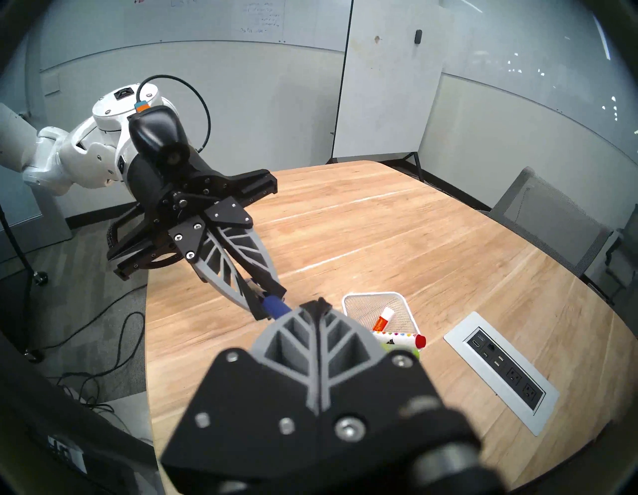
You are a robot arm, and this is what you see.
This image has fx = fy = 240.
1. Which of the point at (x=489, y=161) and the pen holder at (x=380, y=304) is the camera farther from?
point at (x=489, y=161)
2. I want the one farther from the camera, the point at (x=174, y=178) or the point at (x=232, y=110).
point at (x=232, y=110)
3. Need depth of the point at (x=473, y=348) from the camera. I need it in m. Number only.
0.413
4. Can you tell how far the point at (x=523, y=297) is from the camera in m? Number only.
0.526
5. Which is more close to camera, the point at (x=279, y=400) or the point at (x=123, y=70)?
point at (x=279, y=400)
